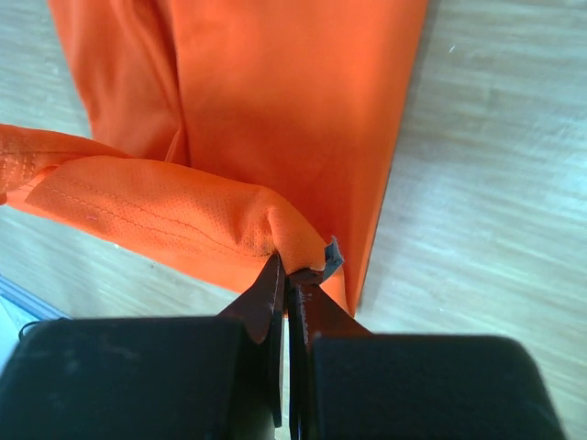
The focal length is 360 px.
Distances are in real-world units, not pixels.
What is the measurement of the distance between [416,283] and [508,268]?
0.048 m

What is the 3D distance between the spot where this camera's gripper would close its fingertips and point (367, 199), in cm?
6.1

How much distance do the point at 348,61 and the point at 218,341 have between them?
0.146 metres

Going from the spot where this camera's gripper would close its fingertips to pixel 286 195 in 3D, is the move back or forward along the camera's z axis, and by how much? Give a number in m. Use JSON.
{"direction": "forward", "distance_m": 0.052}

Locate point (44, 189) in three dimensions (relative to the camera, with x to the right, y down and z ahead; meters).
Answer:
(-0.105, -0.013, 0.149)

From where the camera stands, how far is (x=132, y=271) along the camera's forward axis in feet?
1.182

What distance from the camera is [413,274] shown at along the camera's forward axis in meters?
0.201

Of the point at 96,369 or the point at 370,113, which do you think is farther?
the point at 370,113

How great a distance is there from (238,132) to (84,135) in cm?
15.6

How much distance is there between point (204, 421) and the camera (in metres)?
0.030

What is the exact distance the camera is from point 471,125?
0.149m

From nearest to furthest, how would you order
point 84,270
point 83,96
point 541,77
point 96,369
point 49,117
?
1. point 96,369
2. point 541,77
3. point 83,96
4. point 49,117
5. point 84,270

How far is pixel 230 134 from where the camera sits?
20.2 centimetres

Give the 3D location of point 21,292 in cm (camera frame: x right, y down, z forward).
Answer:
(-44.3, 11.9, 57.5)

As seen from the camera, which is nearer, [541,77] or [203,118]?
[541,77]

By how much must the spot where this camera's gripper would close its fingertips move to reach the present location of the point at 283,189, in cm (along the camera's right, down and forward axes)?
(-0.3, -3.5, 5.1)

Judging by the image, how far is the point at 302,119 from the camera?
0.177 meters

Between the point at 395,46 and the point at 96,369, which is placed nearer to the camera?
the point at 96,369

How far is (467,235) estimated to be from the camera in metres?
0.175

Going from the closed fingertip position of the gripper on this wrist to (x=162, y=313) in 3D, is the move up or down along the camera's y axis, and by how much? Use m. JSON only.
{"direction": "down", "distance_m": 0.080}

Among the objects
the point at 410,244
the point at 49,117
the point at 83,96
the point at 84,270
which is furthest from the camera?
the point at 84,270

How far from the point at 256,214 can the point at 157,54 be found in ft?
0.409

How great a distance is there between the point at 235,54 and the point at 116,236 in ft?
0.337

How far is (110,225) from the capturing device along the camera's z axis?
14.7cm

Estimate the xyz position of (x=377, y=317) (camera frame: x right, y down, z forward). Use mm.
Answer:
(53, 63, 232)

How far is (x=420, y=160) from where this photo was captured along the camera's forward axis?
16.6 centimetres

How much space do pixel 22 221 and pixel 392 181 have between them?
45.1 centimetres
